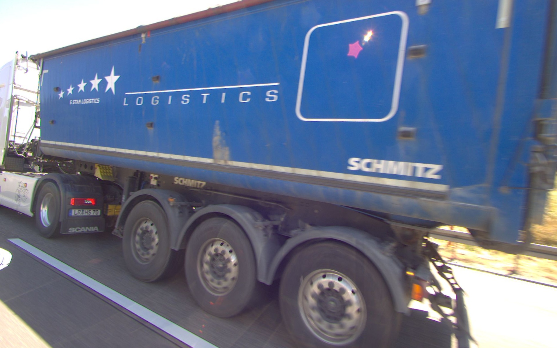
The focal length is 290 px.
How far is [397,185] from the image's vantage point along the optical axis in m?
2.10

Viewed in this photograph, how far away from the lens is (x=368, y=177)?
2191mm

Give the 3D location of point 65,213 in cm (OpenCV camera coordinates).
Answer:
(-358, 51, 479)

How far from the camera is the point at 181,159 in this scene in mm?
3412

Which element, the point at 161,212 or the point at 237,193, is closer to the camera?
the point at 237,193

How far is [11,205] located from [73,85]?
3.14 m

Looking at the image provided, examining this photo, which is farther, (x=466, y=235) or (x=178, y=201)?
(x=178, y=201)

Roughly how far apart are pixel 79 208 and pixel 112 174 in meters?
0.97

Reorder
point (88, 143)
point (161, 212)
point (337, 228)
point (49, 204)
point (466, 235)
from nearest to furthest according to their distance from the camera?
point (466, 235) < point (337, 228) < point (161, 212) < point (88, 143) < point (49, 204)

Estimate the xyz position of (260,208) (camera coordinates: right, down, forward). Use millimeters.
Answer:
(-228, 309, 3475)

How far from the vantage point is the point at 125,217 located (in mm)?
4696

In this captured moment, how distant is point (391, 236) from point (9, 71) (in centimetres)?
934

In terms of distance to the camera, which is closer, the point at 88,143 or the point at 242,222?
the point at 242,222

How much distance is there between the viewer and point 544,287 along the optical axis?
6428mm

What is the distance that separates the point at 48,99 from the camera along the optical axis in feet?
21.7

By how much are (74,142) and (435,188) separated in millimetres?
5363

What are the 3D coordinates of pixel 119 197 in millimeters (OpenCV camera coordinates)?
(-2694, 245, 4798)

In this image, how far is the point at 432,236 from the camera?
96.5 inches

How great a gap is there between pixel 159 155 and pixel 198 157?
713mm

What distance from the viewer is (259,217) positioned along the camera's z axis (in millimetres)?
3514

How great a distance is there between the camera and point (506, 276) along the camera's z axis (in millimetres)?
6918

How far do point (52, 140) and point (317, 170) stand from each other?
7.10 m

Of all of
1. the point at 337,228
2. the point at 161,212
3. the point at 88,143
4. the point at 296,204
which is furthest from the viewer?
the point at 88,143
